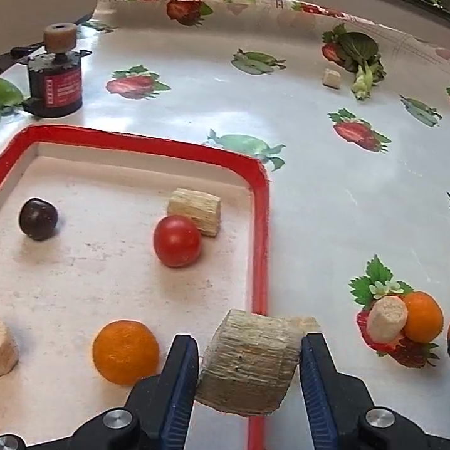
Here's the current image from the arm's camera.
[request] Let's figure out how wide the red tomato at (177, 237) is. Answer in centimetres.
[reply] 3.0 cm
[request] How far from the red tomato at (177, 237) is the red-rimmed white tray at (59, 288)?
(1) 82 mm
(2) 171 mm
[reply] 1
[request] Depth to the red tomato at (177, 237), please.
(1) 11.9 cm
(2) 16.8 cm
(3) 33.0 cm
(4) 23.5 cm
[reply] 4
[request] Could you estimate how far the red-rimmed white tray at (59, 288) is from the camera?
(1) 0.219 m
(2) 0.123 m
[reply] 1
